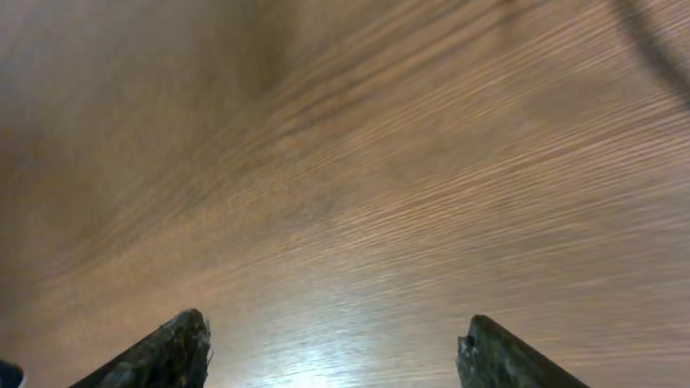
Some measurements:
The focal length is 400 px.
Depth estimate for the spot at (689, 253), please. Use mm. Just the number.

173

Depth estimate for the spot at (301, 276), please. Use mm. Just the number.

283

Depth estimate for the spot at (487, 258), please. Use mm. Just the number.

216

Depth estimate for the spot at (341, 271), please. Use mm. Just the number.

265

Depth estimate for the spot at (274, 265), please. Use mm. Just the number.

294

